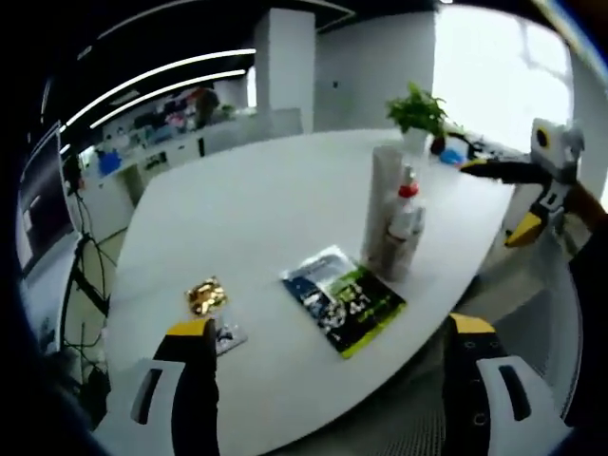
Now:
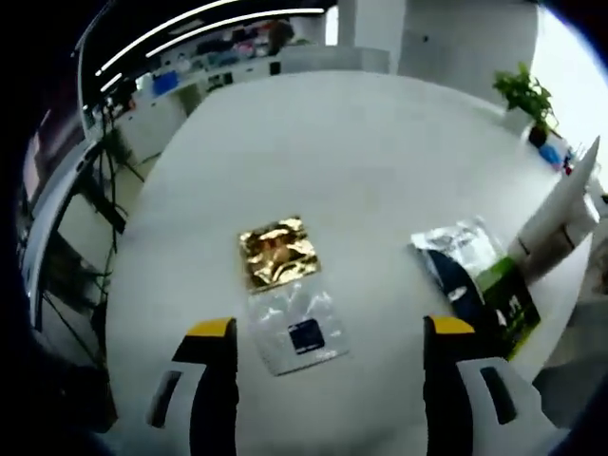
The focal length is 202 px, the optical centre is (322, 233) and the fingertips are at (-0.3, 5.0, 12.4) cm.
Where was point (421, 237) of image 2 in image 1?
[287, 271]
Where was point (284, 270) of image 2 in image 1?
[210, 306]
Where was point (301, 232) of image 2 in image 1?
[217, 284]
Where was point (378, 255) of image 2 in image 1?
[261, 287]
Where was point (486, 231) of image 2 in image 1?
[343, 253]
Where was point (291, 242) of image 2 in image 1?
[212, 291]
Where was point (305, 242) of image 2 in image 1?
[220, 289]
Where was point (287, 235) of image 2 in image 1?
[210, 287]
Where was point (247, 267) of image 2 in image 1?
[191, 308]
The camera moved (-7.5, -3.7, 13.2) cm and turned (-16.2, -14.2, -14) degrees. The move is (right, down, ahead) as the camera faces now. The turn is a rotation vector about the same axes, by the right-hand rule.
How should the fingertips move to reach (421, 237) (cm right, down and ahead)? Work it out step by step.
Same point in image 1: (287, 271)
Lens distortion: too large to triangulate
Depth by eye ≈ 17.7 cm
Right of the camera ≈ 9.4 cm
Down from the camera ≈ 0.3 cm
Offset = (right, down, depth) - fingertips = (9.4, 0.3, 17.7) - (-0.3, 5.0, 12.4) = (9.7, -4.7, 5.3) cm
If I closed now, would that point be between the fingertips? no
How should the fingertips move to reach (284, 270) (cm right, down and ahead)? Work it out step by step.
Same point in image 1: (210, 306)
Lens distortion: too large to triangulate
Depth by eye ≈ 16.1 cm
Right of the camera = (x - centre x) * depth / focal length = (284 - 322) * 16.1 / 202 = -3.0 cm
Down from the camera = (y - centre y) * depth / focal length = (270 - 233) * 16.1 / 202 = 2.9 cm
Offset = (right, down, depth) - fingertips = (-3.0, 2.9, 16.1) - (-0.3, 5.0, 12.4) = (-2.7, -2.1, 3.7) cm
If I closed now, would that point be between the fingertips? no
